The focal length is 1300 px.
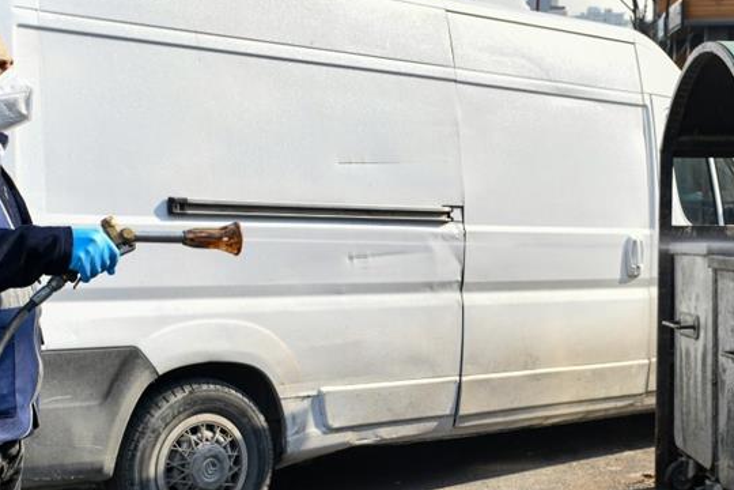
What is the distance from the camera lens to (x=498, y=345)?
6.90 metres

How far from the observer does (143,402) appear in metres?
5.79

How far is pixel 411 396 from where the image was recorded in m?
6.61

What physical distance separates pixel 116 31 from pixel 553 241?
2687mm

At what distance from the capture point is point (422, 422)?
6.70 meters

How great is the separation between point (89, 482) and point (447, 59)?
2753 millimetres

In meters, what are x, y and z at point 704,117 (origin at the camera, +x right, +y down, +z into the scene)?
(1.85, -0.70, 6.99)

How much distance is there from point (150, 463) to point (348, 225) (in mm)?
1437

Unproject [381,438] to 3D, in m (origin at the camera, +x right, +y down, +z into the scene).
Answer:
(0.08, 0.98, 6.58)

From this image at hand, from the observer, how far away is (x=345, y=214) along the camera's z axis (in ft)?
20.5

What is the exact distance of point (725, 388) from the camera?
5780 mm

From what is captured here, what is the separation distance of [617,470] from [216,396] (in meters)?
2.69

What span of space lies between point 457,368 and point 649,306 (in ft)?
4.81

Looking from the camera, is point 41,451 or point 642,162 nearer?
point 41,451

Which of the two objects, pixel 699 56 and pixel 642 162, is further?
pixel 642 162

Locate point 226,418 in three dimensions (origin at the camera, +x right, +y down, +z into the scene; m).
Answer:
(-0.64, 0.80, 6.03)

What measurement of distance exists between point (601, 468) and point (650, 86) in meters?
2.30

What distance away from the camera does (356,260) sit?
6.31 metres

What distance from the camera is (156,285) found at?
5.69 metres

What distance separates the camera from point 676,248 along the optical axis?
662cm
